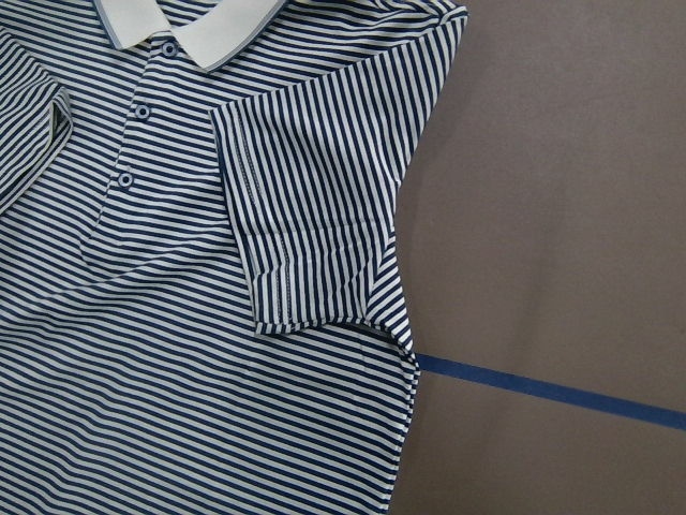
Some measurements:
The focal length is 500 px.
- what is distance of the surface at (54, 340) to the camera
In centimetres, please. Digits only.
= 34.8
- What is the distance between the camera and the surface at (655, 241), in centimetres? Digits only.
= 30.4
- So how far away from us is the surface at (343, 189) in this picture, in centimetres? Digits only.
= 32.6
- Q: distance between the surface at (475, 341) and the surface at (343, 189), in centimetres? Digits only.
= 12.9
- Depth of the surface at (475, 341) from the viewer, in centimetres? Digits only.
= 31.4
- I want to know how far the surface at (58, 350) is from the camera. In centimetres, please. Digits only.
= 34.7
